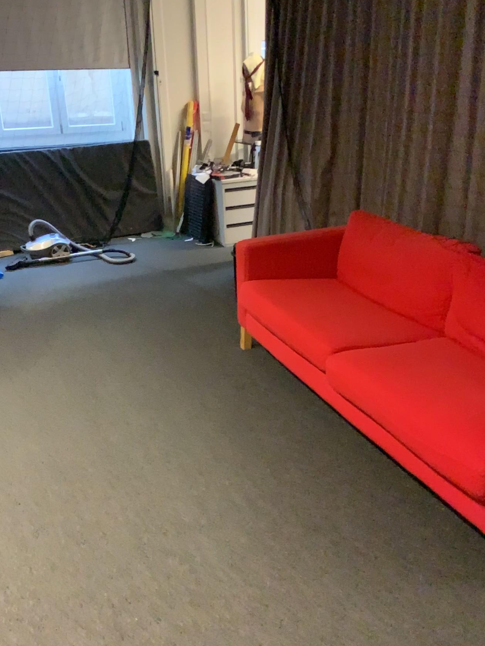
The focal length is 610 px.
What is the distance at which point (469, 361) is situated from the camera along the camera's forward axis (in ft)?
7.99

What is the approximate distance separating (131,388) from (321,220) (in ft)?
6.35

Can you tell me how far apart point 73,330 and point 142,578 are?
85.1 inches

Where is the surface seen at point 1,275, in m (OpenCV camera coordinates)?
(-1.92, -0.38, 4.86)

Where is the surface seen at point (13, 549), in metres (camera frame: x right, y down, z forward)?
(-0.78, 0.77, 2.09)

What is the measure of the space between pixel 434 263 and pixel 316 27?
2079mm

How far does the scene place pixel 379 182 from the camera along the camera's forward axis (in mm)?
3758

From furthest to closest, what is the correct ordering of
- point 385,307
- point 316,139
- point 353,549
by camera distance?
point 316,139 → point 385,307 → point 353,549

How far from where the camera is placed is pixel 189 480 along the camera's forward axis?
2.42 metres

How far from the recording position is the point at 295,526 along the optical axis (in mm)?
2149

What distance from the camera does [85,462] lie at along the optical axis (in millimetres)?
2533

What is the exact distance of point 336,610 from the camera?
1817 millimetres

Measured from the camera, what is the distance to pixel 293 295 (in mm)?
3123

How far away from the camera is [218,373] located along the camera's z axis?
3.25 m

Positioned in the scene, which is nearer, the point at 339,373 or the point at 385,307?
the point at 339,373

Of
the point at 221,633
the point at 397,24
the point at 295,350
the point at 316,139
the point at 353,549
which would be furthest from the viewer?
the point at 316,139

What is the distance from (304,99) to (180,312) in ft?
5.57

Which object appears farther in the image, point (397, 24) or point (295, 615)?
point (397, 24)

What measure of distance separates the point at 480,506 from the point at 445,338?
0.96m

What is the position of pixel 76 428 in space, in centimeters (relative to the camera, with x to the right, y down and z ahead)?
(-75, 48, 278)

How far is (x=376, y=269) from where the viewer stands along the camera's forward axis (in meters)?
3.12

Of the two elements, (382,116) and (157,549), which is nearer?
(157,549)

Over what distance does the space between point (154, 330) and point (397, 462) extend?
1.94 meters
